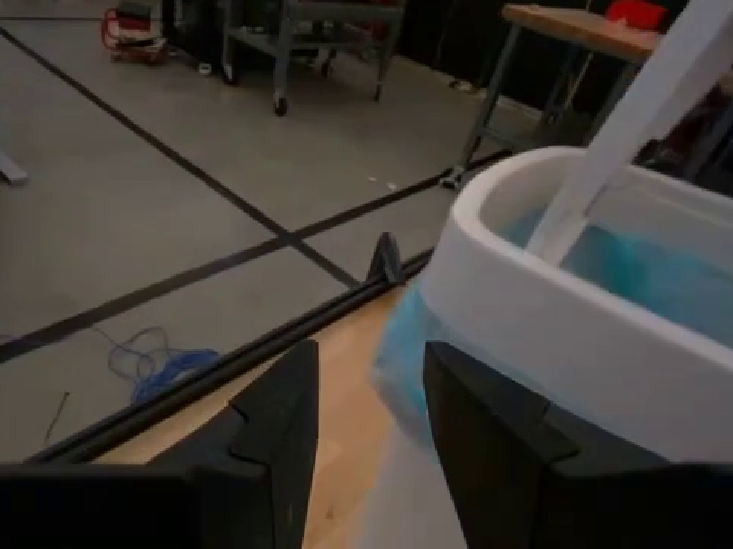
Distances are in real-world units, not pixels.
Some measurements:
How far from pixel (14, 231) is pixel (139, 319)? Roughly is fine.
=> 71 centimeters
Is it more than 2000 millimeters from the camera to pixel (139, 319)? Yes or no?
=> no
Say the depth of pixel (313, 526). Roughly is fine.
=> 39 centimeters
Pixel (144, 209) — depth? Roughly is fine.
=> 213 centimeters
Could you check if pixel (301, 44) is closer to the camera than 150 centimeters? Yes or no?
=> no
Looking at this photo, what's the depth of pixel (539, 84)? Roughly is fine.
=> 402 centimeters
